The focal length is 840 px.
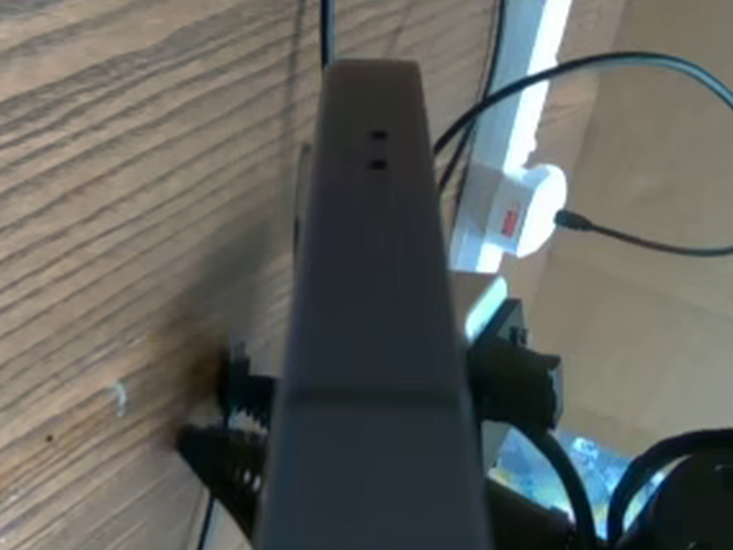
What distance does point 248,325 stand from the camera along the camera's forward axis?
0.34 metres

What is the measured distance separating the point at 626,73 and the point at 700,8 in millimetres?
88

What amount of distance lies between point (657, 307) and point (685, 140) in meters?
0.18

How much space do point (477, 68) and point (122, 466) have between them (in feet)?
1.03

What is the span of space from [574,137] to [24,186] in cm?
72.9

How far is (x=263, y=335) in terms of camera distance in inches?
14.08

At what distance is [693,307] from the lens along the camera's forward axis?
0.92 metres

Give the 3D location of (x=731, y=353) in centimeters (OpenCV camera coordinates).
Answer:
(39.0, 8.5, 91.9)

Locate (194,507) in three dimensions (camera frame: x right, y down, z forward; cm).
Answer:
(-7.5, 10.0, 35.3)

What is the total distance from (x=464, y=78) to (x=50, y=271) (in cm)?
31.5

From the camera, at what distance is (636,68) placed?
87.1 centimetres

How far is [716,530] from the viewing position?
9.06 inches

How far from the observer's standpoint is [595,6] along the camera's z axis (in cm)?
72.7

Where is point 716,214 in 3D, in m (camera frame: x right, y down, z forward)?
(0.356, -0.061, 0.880)

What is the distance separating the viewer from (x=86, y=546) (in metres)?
0.28

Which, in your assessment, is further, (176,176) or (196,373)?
(196,373)

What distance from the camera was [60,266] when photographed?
0.22 meters

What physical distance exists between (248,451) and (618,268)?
0.71 meters

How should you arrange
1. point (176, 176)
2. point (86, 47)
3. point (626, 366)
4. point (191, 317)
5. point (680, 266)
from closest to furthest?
point (86, 47) → point (176, 176) → point (191, 317) → point (680, 266) → point (626, 366)

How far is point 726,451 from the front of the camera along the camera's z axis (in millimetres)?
246

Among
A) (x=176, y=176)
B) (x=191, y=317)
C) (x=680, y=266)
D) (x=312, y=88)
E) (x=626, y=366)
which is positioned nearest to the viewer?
(x=176, y=176)

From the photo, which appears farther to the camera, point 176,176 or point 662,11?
point 662,11

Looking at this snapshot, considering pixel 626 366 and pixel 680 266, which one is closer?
pixel 680 266
